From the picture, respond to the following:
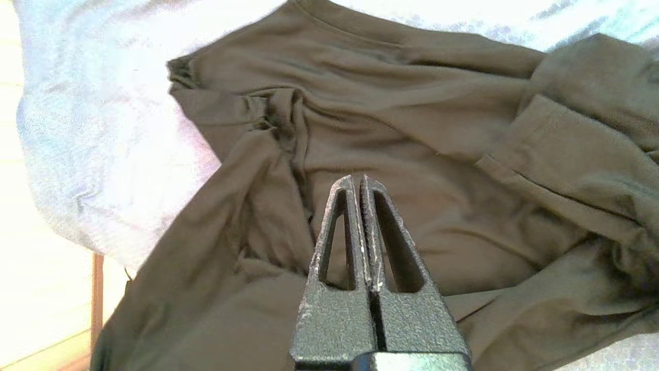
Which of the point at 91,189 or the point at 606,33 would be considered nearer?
the point at 606,33

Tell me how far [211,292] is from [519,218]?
0.307m

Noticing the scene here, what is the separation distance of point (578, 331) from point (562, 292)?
40 mm

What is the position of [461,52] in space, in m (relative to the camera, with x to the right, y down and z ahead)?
(0.104, -0.108, 0.263)

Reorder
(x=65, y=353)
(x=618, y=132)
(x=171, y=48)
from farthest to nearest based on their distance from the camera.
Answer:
1. (x=65, y=353)
2. (x=171, y=48)
3. (x=618, y=132)

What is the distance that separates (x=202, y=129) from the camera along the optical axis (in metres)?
0.364

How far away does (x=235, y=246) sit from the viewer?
34.4cm

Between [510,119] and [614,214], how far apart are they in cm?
9.2

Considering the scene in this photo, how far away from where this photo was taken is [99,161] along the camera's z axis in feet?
1.467

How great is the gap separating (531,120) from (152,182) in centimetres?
41.5

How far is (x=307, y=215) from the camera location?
1.078ft

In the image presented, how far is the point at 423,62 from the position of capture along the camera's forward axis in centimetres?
28.0

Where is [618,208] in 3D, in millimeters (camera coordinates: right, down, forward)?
(187, 13, 213)

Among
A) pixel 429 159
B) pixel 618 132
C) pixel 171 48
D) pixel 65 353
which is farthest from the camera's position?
pixel 65 353

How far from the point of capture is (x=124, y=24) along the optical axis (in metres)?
0.435

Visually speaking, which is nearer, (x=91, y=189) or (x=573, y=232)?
(x=573, y=232)

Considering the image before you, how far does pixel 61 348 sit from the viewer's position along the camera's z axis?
66.62 inches

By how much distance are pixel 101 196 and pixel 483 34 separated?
481 mm

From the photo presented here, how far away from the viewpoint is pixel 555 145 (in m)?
0.222

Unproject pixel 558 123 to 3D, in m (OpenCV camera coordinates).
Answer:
(0.152, -0.043, 0.220)

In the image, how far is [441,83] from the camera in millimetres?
268

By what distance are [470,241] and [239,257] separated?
0.222m

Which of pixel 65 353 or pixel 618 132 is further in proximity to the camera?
pixel 65 353
